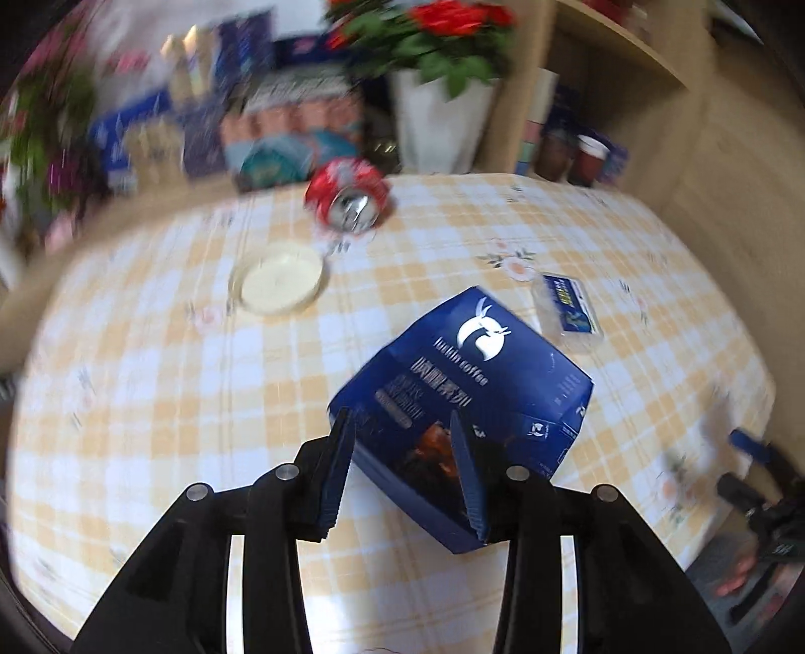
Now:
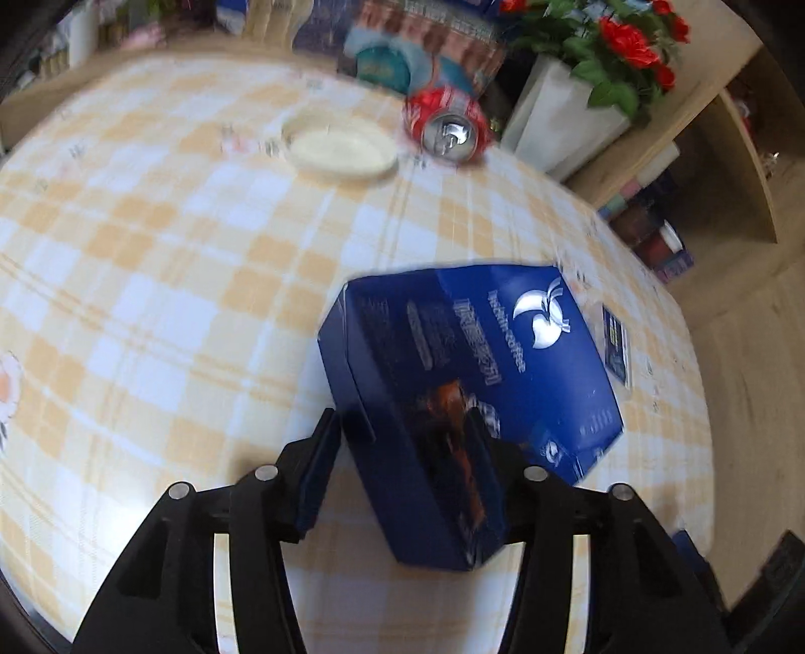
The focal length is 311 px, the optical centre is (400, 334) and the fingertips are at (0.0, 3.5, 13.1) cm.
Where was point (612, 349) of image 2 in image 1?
[566, 309]
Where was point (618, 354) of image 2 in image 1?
[574, 310]
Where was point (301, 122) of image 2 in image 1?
[239, 271]
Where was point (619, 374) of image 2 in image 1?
[582, 327]
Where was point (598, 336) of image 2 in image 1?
[549, 307]
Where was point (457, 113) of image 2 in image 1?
[347, 185]
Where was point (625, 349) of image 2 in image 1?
[581, 299]
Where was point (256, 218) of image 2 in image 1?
[254, 372]
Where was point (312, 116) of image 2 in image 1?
[244, 260]
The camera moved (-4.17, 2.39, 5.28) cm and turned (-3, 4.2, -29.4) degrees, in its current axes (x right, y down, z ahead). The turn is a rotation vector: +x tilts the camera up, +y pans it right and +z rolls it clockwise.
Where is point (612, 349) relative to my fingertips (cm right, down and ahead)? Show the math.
Same point in image 1: (566, 309)
Lens distortion: too large to triangulate
Depth: about 20.0 cm
Right of the camera: about 16.4 cm
Down from the camera: about 1.2 cm
From the fingertips = (right, down, depth) - fingertips = (16.4, 1.2, 20.0) - (0.0, 3.5, 13.1) = (16.4, -2.3, 6.9) cm
Would closing now pinch that exact spot? no
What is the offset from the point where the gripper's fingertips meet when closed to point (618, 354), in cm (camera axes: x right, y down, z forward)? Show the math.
Same point in image 1: (574, 310)
Lens distortion: too large to triangulate
Depth: about 20.2 cm
Right of the camera: about 17.3 cm
Down from the camera: about 1.6 cm
From the fingertips = (right, down, depth) - fingertips = (17.3, 1.6, 20.2) - (0.0, 3.5, 13.1) = (17.3, -1.9, 7.1) cm
Would closing now pinch that exact spot? no
